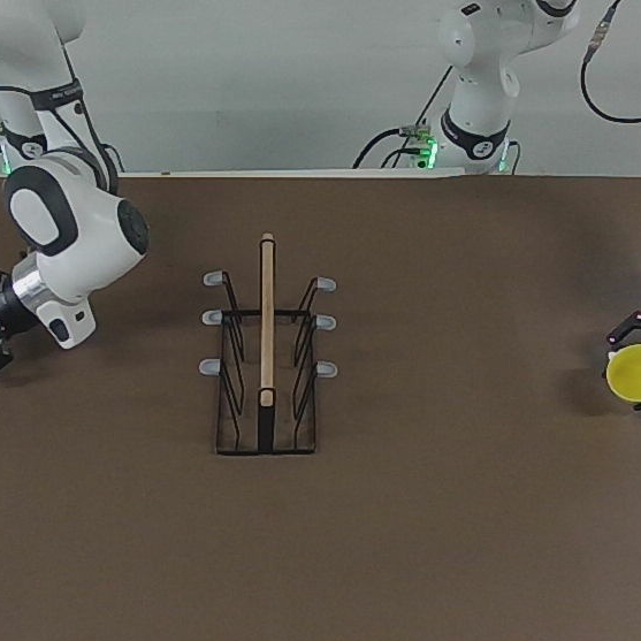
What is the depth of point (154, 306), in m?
1.078
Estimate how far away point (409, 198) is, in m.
1.222
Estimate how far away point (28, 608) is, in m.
0.825
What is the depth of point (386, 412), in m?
0.983
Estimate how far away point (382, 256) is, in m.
1.145
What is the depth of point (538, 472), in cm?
93.0
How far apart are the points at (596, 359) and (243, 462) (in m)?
0.538
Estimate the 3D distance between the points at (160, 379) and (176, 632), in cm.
33.8
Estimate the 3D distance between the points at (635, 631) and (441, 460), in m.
0.287
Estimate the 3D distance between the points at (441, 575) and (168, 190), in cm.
74.9
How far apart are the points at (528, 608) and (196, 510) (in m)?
0.415
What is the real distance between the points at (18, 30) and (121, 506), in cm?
57.8
